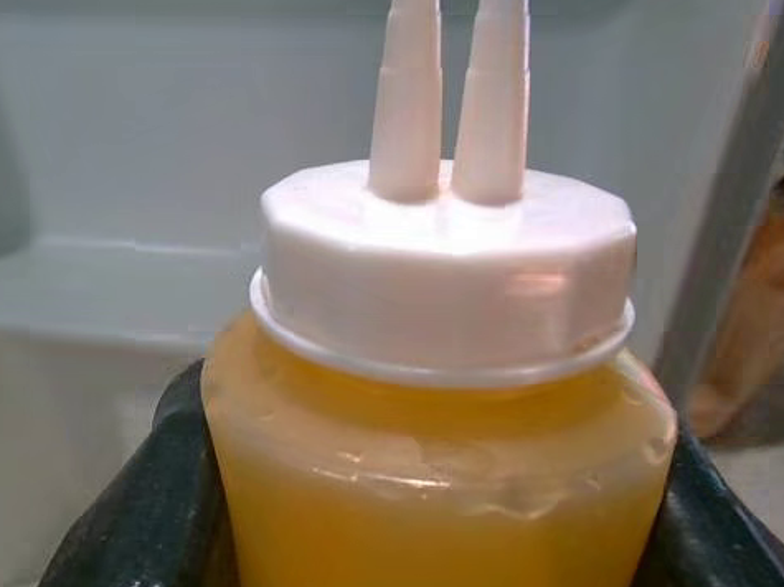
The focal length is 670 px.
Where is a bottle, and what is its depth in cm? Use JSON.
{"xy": [439, 431], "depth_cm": 5.8}
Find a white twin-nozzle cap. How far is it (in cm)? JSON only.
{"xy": [472, 271], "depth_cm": 5.4}
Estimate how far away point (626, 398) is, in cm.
6.5
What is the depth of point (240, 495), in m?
0.06
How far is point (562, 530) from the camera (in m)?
0.06
